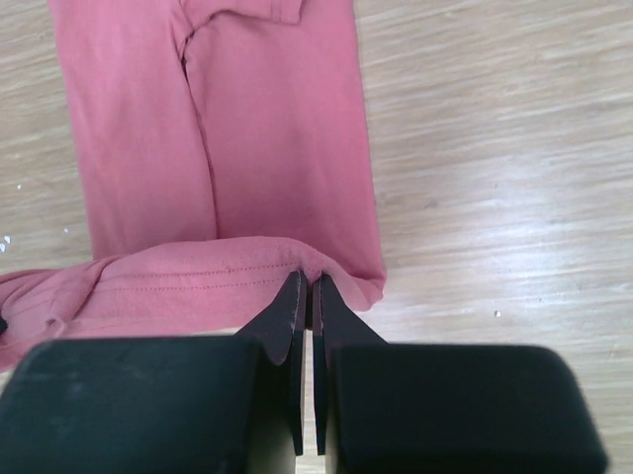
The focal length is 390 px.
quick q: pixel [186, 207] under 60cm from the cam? Yep.
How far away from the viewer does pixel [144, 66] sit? 30.4cm.
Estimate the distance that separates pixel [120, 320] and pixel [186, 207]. 14.6cm.
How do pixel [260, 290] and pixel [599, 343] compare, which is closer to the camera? Pixel [260, 290].
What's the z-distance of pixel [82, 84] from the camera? 31.6cm.
